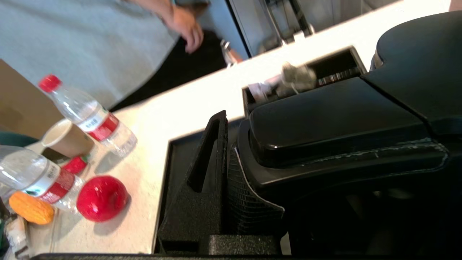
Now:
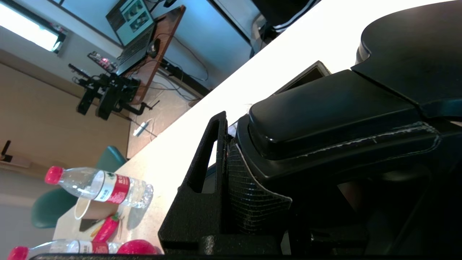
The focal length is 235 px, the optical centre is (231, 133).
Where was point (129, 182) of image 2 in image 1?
[118, 124]
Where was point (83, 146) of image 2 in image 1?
[47, 103]
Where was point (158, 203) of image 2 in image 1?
[139, 155]
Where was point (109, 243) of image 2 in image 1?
[76, 176]
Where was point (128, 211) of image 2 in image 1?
[100, 157]
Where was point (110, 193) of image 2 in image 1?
[97, 125]
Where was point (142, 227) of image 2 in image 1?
[114, 173]
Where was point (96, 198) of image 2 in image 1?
[80, 124]
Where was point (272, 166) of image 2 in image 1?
on the gripper
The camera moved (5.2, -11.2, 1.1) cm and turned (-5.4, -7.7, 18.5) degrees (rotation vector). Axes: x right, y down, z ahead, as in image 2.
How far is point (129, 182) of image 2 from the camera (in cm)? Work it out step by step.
Same point in image 1: (118, 124)
Lens distortion: small
With the camera's turn undone = (118, 124) rotated by (5.4, 7.7, -18.5) degrees = (154, 133)
Parallax in y = 133 - 182 = -49 px
Pixels from centre = 133 - 133 = 0 px
Depth = (focal length * move down - pixels from centre * move ahead) / parallax = (235 * (-11.2) - 0 * 1.1) / (-49) = (-2632 - 0) / (-49) = -2632 / (-49) = 53.7 cm
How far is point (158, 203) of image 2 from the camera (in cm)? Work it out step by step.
Same point in image 1: (139, 155)
Lens distortion: small
With the camera's turn undone = (139, 155) rotated by (5.4, 7.7, -18.5) degrees = (182, 154)
Parallax in y = 154 - 203 = -49 px
Pixels from centre = 154 - 133 = 21 px
Depth = (focal length * move down - pixels from centre * move ahead) / parallax = (235 * (-11.2) - 21 * 1.1) / (-49) = (-2632 - 23.1) / (-49) = -2655.1 / (-49) = 54.2 cm
